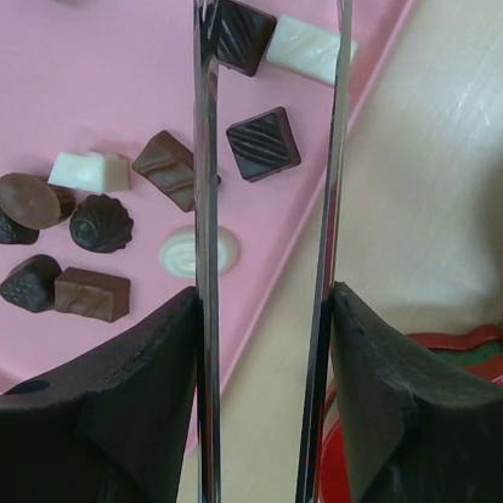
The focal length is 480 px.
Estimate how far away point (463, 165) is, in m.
0.205
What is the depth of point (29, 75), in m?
0.222
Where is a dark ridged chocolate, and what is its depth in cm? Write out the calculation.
Position in the image: (247, 28)
Edges: (225, 66), (250, 7)
Size in pixels = √((250 - 225)² + (66 - 7)²) = 64 px
Actual size ≈ 2.5 cm
Depth = focal length · actual size / size in pixels = 480 · 2.5 / 64 = 18.8 cm
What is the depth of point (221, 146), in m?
0.217
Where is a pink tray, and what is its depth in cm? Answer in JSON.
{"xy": [11, 77], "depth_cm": 22.3}
